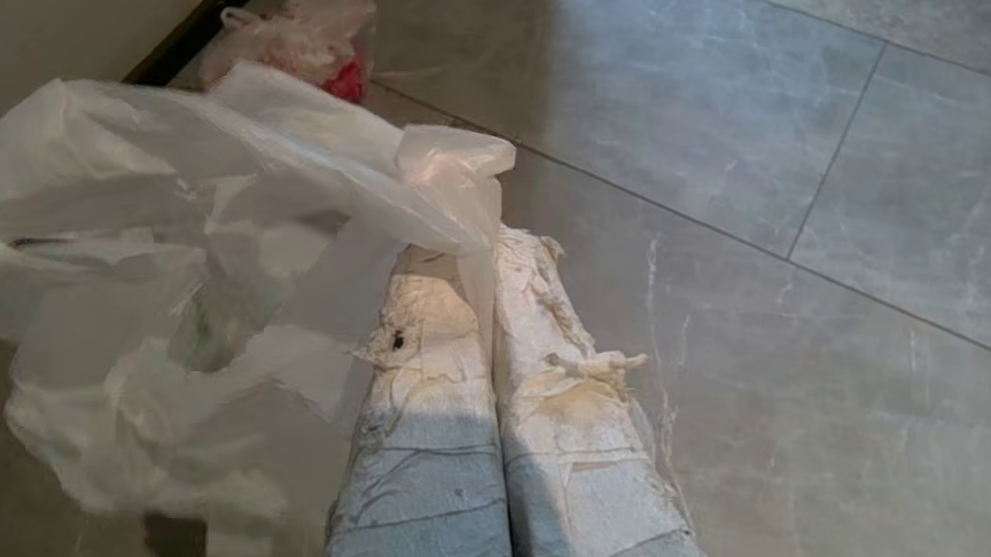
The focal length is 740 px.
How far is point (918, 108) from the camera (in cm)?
87.1
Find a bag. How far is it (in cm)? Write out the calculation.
Pixel: (311, 38)
Edge pixels: (221, 33), (370, 46)
Apparent size = √((370 − 221)² + (46 − 33)²) = 150 px
Actual size ≈ 17.4 cm
Depth = focal length × actual size ÷ apparent size = 740 × 17.4 ÷ 150 = 85.8 cm
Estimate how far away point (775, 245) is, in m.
0.796
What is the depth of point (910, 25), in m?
0.935
